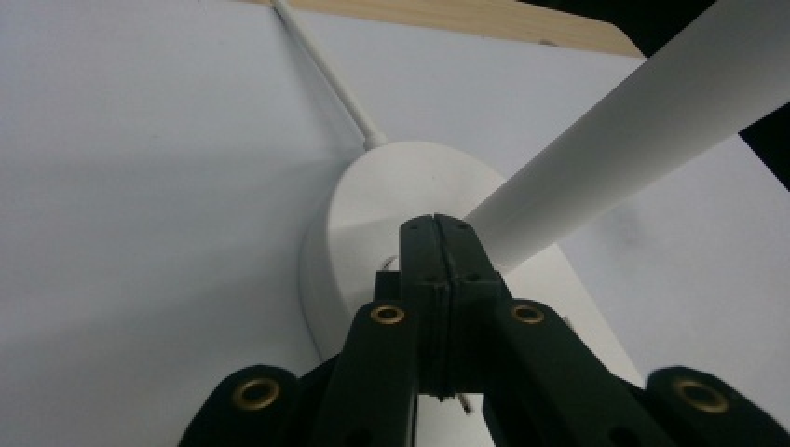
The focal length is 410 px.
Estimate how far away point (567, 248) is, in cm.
22.1
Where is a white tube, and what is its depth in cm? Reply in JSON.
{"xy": [712, 84], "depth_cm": 7.1}
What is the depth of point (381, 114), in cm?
20.2
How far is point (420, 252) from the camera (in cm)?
8.7
